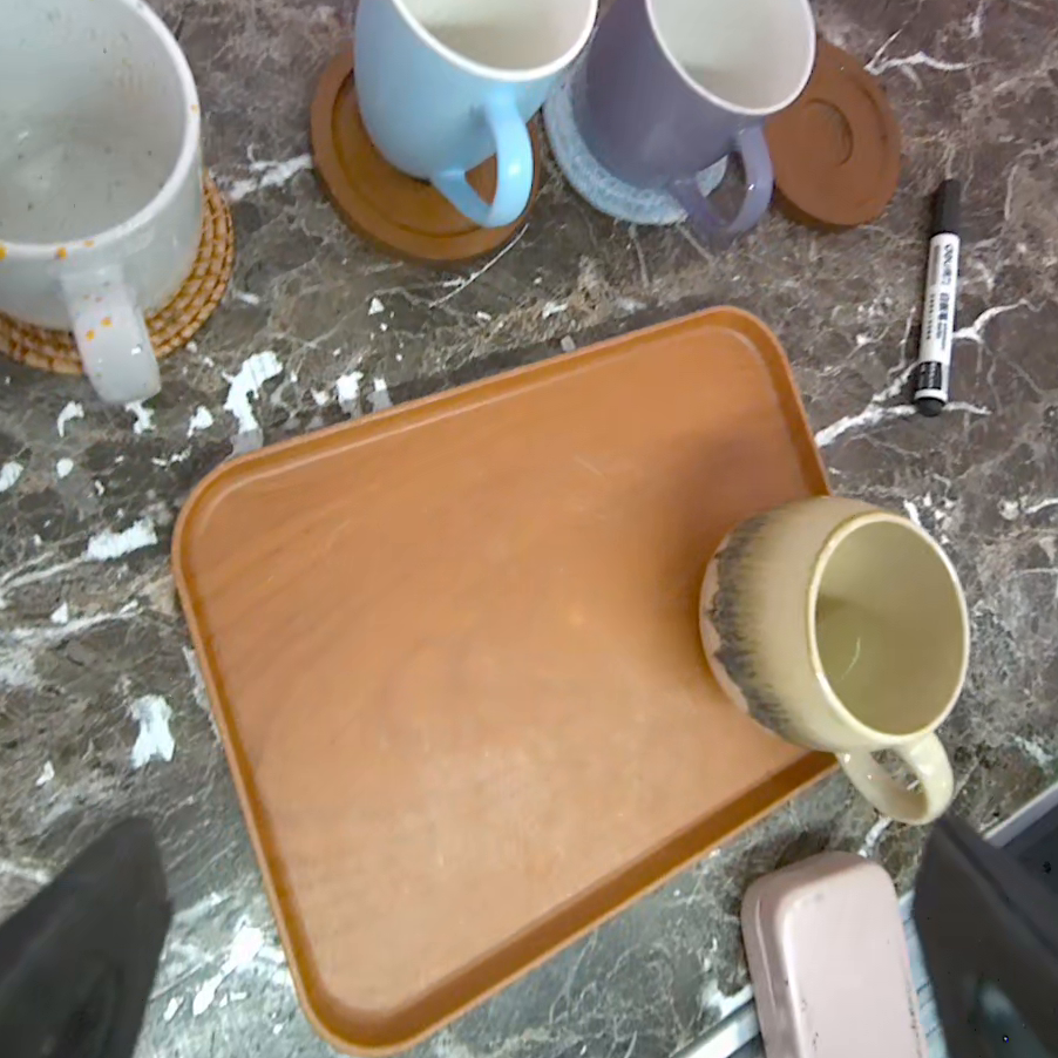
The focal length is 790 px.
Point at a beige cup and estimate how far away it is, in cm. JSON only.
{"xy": [848, 656], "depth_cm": 36.0}
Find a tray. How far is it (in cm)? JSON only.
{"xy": [496, 753], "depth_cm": 33.8}
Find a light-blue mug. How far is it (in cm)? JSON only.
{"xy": [473, 25], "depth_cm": 35.2}
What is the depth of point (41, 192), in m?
0.30
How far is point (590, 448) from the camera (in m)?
0.38
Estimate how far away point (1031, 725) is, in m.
0.45
